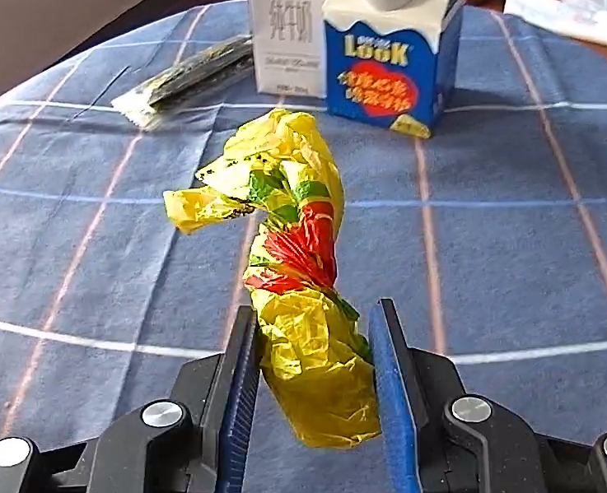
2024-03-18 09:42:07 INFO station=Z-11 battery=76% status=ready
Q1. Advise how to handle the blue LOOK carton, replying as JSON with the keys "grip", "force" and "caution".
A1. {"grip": "hold it by two opposite sides", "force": "gentle but firm", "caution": "keep it upright in case there is liquid inside, and avoid denting the sides"}

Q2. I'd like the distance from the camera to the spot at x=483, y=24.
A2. Approximately 15 inches

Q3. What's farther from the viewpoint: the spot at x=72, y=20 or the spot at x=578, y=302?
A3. The spot at x=72, y=20

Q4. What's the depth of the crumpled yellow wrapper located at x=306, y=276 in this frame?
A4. Approximately 5 inches

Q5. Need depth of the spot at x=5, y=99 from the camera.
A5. Approximately 14 inches

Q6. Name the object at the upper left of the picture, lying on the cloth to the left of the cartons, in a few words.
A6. A long, dark item in clear plastic

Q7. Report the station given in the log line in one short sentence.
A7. The station is Z-11.

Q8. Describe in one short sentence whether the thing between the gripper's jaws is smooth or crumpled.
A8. It is crumpled and twisted.

